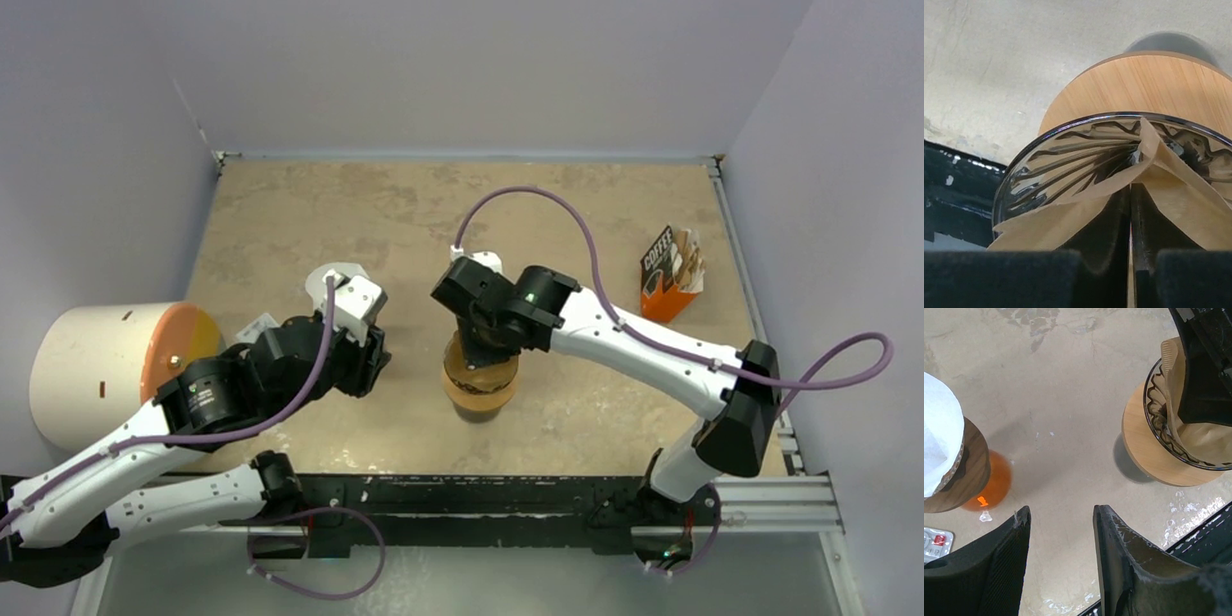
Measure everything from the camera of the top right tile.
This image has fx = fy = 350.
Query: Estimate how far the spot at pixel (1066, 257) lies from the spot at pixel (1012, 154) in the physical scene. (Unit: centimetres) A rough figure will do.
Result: 34
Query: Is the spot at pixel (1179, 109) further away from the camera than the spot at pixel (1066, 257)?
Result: yes
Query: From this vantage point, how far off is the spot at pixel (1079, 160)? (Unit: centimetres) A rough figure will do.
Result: 14
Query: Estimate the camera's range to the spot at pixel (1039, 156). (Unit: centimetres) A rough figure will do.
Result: 13
